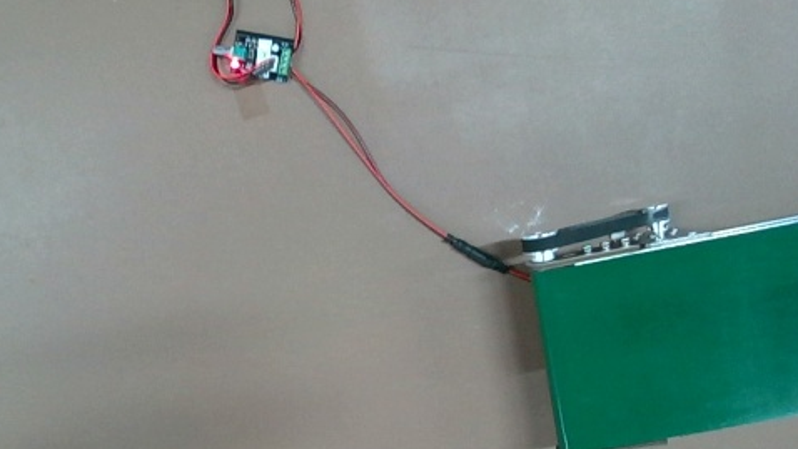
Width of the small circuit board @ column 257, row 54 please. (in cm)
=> 3.5 centimeters.
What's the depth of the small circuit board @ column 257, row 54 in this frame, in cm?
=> 52.7 centimeters.
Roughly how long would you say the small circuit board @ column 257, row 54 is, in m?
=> 0.051 meters.
